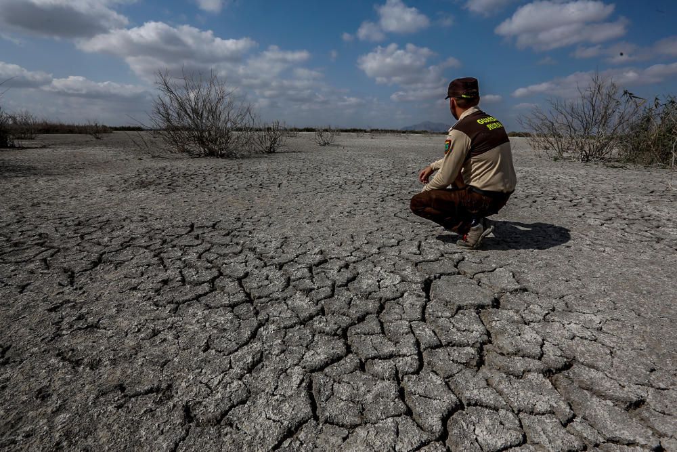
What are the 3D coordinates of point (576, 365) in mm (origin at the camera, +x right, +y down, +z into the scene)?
(952, 558, 1359)

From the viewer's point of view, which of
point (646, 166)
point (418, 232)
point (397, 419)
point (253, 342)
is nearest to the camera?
point (397, 419)

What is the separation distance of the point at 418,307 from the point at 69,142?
12.2m

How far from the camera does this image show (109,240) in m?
2.54

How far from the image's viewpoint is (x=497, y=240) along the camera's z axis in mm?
2662

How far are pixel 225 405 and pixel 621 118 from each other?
8097 mm

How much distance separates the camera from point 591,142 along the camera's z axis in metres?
6.82

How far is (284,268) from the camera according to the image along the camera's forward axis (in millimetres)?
2178

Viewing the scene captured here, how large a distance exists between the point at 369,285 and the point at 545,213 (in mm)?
2393

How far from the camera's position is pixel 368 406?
3.90 ft

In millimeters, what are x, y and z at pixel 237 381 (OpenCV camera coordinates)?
(-386, 592, 1297)

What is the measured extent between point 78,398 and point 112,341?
311 mm

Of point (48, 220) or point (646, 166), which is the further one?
point (646, 166)

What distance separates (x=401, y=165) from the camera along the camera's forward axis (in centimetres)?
632

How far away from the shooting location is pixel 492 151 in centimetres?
224

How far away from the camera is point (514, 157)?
7801mm

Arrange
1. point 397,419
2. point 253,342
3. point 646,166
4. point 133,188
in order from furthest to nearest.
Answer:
point 646,166 → point 133,188 → point 253,342 → point 397,419

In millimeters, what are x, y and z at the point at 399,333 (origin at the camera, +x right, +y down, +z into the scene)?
(277, 490, 1556)

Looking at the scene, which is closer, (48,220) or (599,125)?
(48,220)

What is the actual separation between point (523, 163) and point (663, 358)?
6.15 metres

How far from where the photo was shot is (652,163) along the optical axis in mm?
6289

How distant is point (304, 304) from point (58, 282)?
4.73 feet

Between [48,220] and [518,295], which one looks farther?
[48,220]
